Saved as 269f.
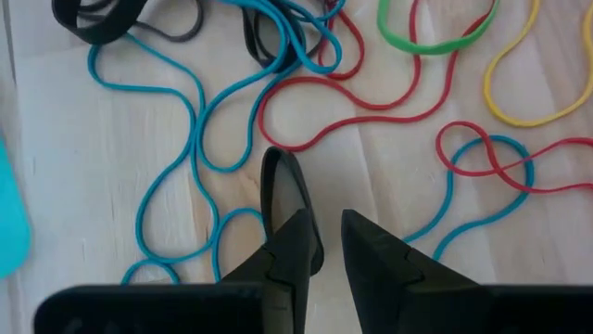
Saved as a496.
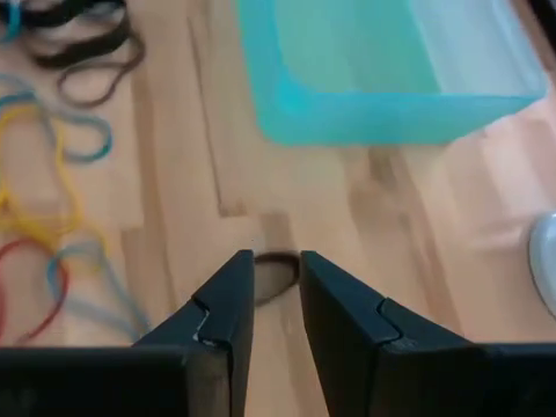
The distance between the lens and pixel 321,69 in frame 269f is 5.0 inches.
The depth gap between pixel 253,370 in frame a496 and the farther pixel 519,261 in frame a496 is 3.3 inches.
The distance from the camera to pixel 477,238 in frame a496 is 11.0 inches.
